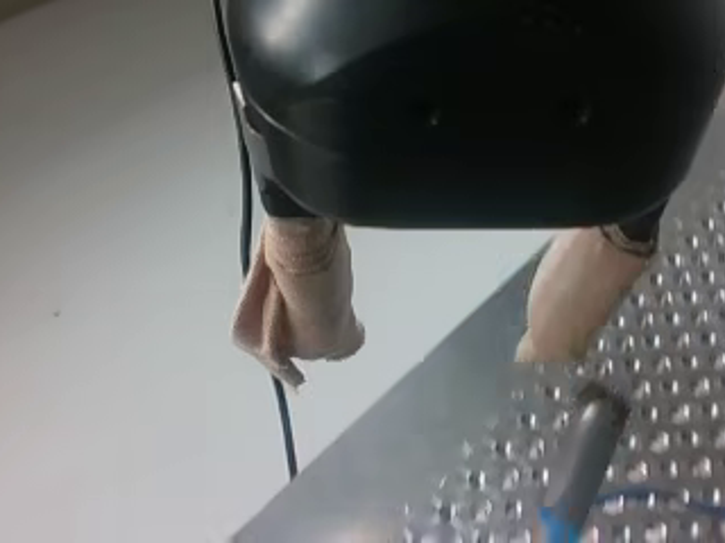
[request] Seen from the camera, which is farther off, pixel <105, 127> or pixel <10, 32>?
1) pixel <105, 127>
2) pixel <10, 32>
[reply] 2
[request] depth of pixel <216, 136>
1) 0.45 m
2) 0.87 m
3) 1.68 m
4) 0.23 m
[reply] 3
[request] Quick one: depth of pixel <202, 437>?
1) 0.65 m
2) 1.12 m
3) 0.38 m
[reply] 2
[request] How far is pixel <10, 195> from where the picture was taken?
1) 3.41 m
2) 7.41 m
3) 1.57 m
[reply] 3
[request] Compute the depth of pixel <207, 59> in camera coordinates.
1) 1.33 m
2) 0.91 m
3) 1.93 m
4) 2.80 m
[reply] 3
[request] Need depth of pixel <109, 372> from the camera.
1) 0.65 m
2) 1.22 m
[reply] 2
